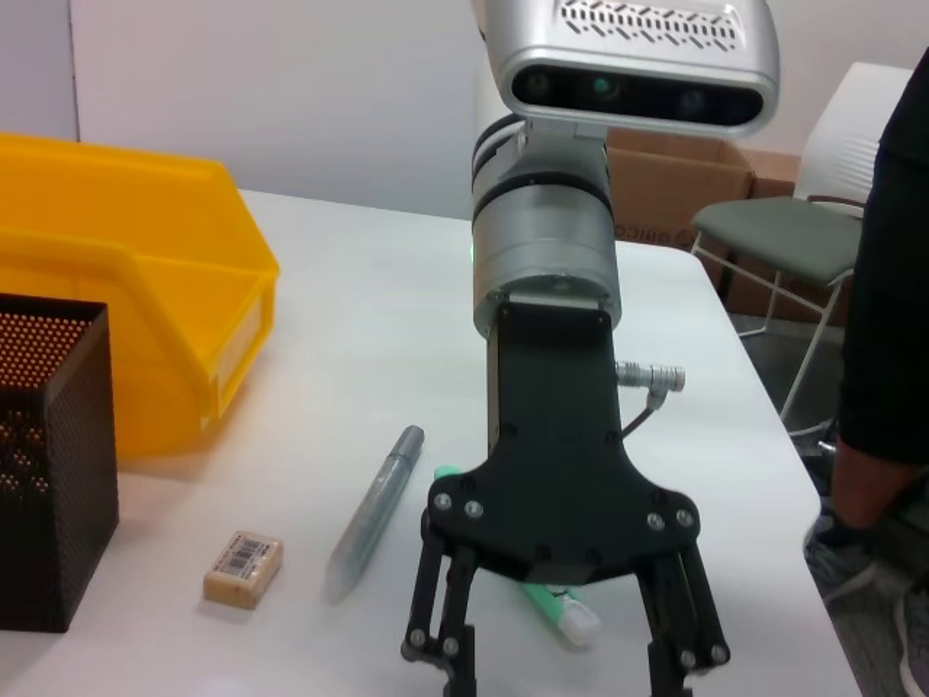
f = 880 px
<question>please estimate depth for the eraser
No need to be exact.</question>
<answer>15 in</answer>
<question>At what distance from the camera does the grey glue appear? No need to be exact.</question>
<answer>17 in</answer>
<question>Does the eraser stretch wider than 2 in?</question>
<answer>no</answer>
